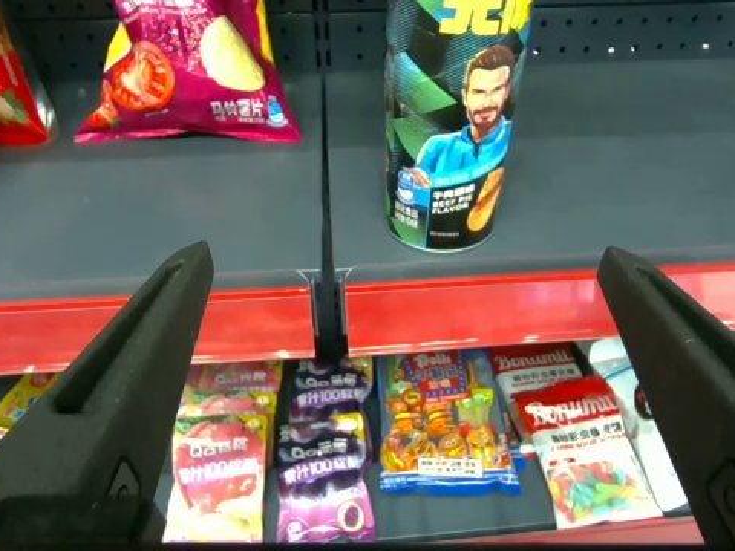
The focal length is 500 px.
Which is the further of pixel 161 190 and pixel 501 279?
pixel 161 190

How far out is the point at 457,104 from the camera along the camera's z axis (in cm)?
22.2

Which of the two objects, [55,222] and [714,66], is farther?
[714,66]

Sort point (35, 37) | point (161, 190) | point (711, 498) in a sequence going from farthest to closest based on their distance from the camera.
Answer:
point (35, 37) > point (161, 190) > point (711, 498)

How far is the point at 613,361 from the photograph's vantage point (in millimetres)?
656

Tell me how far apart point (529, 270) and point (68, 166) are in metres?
0.324

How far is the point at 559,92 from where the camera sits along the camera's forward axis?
44.7 centimetres

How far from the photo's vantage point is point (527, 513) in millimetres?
563

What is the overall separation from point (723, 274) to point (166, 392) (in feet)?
0.969

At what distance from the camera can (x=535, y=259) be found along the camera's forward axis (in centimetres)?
27.4

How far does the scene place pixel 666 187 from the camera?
33.0 centimetres

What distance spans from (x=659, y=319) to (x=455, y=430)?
54.4 cm

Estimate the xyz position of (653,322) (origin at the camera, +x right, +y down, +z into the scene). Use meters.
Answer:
(0.058, 0.010, 0.101)

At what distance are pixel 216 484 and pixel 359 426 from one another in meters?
0.179

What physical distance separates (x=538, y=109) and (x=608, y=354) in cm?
38.4

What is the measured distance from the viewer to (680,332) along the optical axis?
0.304 feet

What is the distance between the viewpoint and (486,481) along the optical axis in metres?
0.571

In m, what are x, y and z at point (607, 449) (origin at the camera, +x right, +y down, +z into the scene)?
(0.288, 0.210, 0.596)

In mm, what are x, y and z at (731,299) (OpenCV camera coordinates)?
(205, 13, 279)

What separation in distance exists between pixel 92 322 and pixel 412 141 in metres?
0.189

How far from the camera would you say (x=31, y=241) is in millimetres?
292

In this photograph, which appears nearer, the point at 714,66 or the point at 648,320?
the point at 648,320

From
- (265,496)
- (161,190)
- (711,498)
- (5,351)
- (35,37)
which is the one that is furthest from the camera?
(265,496)
